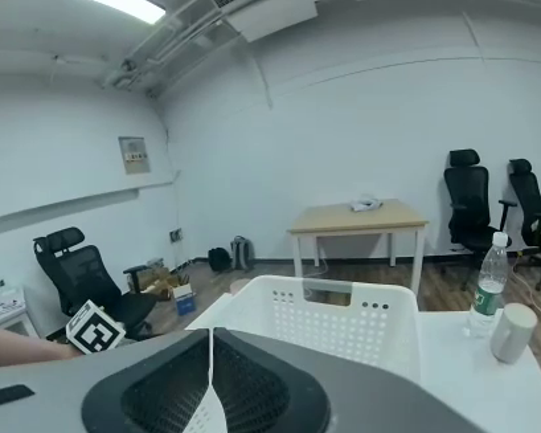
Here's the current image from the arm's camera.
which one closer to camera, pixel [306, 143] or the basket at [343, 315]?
The basket at [343, 315] sits closer.
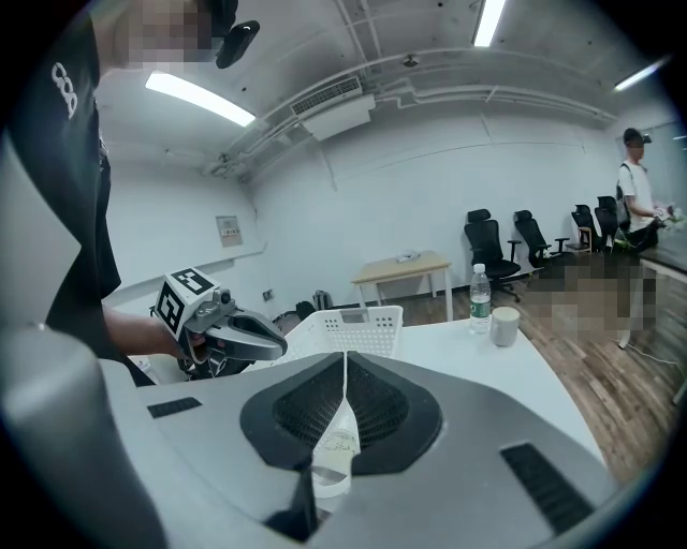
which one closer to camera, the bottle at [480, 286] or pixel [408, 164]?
The bottle at [480, 286] sits closer.
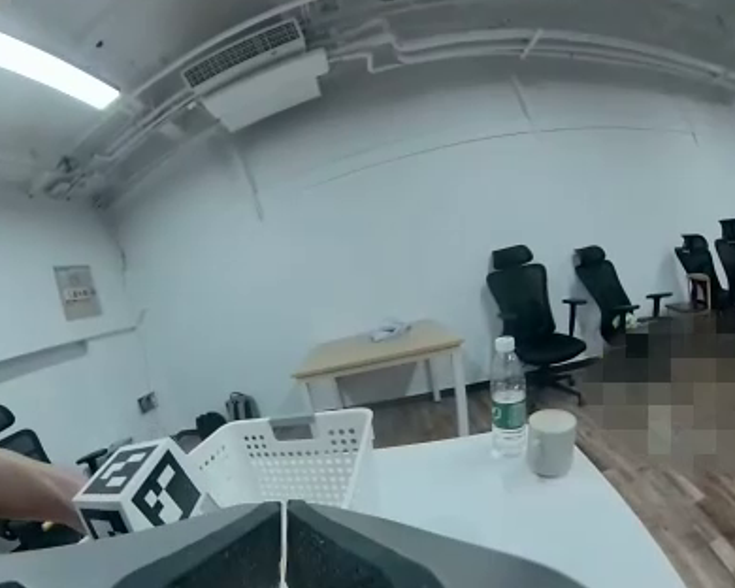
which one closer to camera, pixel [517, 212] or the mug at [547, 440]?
The mug at [547, 440] sits closer.
